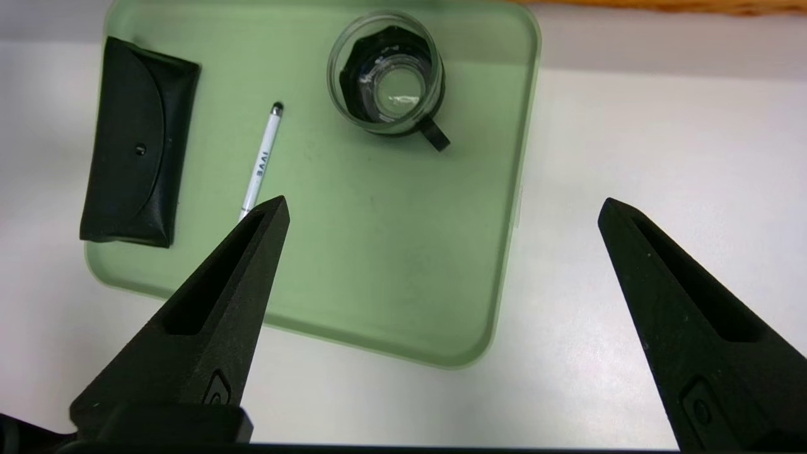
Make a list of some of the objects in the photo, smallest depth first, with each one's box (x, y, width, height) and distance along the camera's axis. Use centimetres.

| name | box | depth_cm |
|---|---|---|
| glass cup | [327, 11, 123, 140] | 30.2 |
| green tray | [86, 0, 454, 367] | 31.9 |
| black leather pouch | [79, 37, 121, 210] | 33.3 |
| white stylus pen | [238, 102, 45, 120] | 33.6 |

